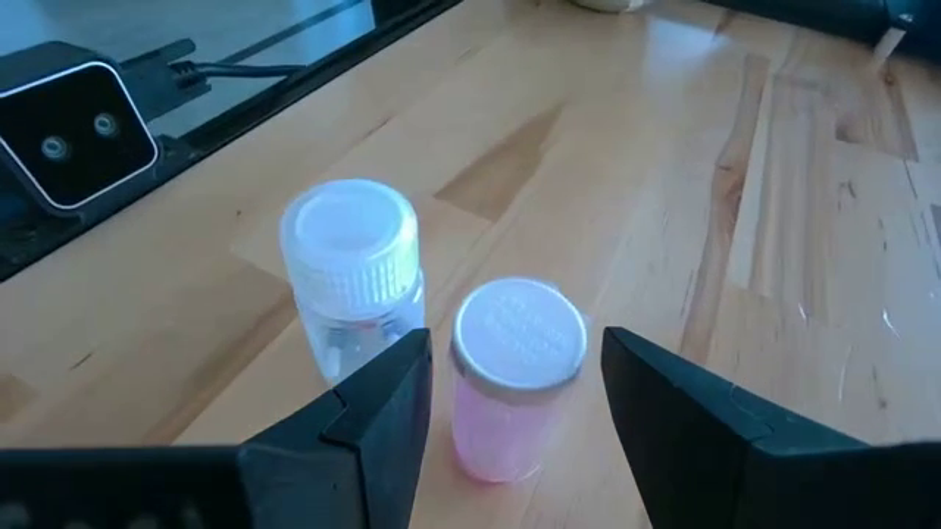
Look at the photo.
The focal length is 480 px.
the pink bottle at pixel [513, 381] range from camera:
9 cm
